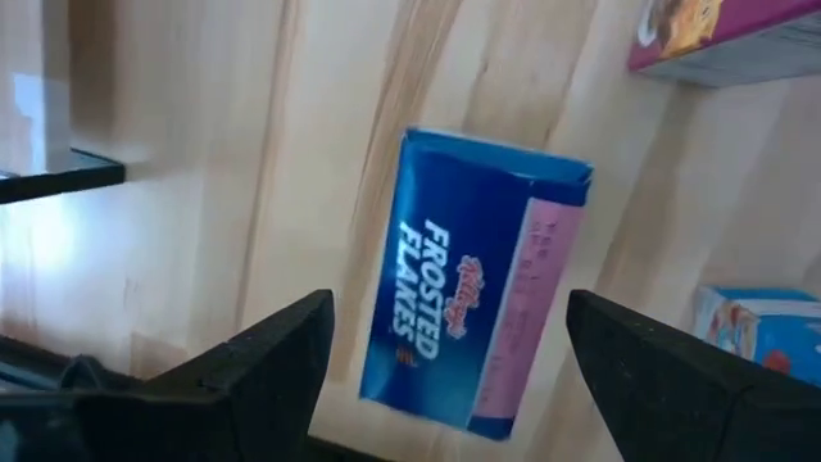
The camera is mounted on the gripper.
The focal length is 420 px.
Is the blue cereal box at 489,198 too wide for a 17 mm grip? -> yes
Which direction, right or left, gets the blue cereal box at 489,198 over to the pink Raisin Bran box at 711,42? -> right
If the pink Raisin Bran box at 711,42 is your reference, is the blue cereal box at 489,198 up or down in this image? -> down
